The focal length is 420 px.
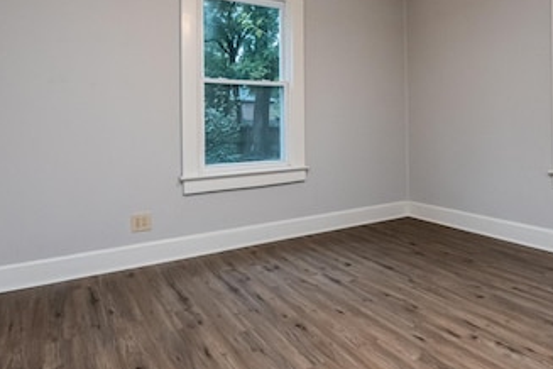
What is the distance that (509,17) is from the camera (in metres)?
3.16

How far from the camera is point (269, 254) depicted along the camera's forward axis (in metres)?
3.46

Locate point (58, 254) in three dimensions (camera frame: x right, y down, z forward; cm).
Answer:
(-140, 43, 309)

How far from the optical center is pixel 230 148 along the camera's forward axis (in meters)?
3.66

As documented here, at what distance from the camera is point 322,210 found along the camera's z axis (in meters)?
4.05

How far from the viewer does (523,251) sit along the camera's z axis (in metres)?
3.15

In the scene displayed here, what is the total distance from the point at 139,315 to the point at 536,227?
2919 mm

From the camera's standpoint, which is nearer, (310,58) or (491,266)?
(491,266)

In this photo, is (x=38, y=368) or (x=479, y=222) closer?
(x=38, y=368)

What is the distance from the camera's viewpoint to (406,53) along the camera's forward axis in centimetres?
427

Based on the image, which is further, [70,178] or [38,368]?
[70,178]

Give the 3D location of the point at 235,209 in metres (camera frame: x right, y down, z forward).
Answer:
(-0.30, 0.18, 3.64)

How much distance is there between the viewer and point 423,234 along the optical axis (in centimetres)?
378

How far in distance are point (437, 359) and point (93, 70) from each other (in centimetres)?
278

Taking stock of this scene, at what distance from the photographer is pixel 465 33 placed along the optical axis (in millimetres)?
3564

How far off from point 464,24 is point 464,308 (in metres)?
2.61

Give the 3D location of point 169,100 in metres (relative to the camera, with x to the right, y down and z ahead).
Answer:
(-0.79, -0.66, 3.30)

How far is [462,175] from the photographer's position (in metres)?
3.79

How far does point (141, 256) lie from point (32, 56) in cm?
154

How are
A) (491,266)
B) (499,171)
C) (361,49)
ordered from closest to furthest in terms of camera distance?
(491,266) < (499,171) < (361,49)

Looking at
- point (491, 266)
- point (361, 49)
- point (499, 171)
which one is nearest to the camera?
point (491, 266)

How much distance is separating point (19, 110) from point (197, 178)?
1227mm

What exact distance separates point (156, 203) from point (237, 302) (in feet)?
3.72
